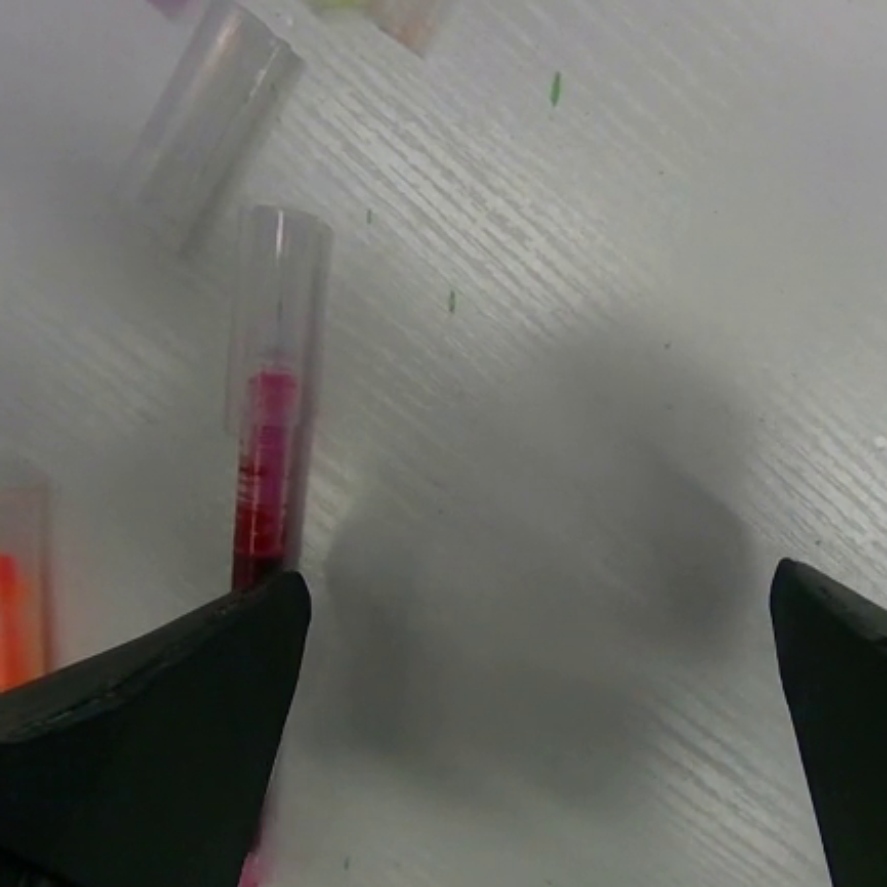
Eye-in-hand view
Prompt: How much approach distance remains between the fingertips and the translucent orange pen cap seen at (3,521) in meters?
Response: 0.015 meters

Prompt: How far is it from the fingertips to the pink pen seen at (285,244)?
Options: 0.145 meters | 0.265 meters | 0.079 meters
Response: 0.079 meters

Prompt: If I wanted my jaws lined up with the translucent orange pen cap seen at (3,521), how far would I slide sideways?
Options: 0.106 meters right | 0.106 meters left
Response: 0.106 meters left

